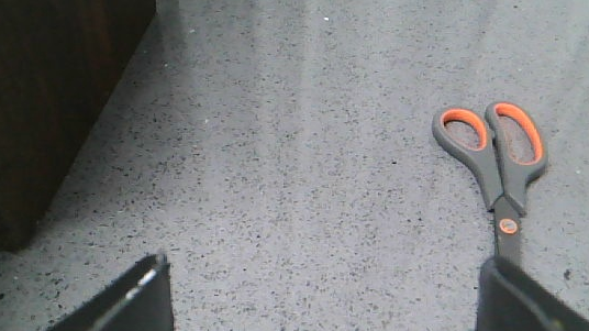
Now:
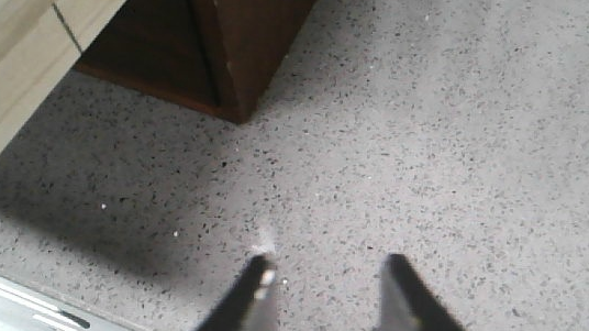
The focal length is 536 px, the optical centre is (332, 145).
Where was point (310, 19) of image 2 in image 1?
[91, 138]
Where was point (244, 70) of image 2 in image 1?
[10, 195]
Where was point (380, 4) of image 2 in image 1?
[161, 116]
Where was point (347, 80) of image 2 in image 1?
[133, 188]
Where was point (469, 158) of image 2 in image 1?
[256, 236]
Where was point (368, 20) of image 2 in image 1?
[150, 130]
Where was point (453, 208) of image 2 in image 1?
[245, 284]
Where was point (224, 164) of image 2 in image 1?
[2, 296]
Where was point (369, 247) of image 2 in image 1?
out of view
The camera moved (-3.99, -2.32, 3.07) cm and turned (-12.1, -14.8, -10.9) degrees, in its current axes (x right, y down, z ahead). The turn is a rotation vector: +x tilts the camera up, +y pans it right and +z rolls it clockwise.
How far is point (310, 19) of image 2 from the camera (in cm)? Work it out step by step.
In image 1: (91, 138)
Lens distortion: small
Without the rotation = (91, 138) rotated by (12.1, 14.8, 10.9) degrees = (254, -3)
Parallax in x = 254 - 310 = -56 px
Pixels from centre = 254 - 332 = -78 px
Depth = (focal length · move right - pixels from centre · move ahead) / parallax = (536 · (-3.99) - (-78) · 3.07) / (-56) = (-2138.64 - (-239.46)) / (-56) = -1899.18 / (-56) = 33.9 cm
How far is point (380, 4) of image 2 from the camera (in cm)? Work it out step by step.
In image 1: (161, 116)
Lens distortion: small
Without the rotation = (161, 116) rotated by (12.1, 14.8, 10.9) degrees = (320, -16)
Parallax in x = 320 - 380 = -60 px
Pixels from centre = 320 - 332 = -12 px
Depth = (focal length · move right - pixels from centre · move ahead) / parallax = (536 · (-3.99) - (-12) · 3.07) / (-60) = (-2138.64 - (-36.84)) / (-60) = -2101.8 / (-60) = 35.0 cm
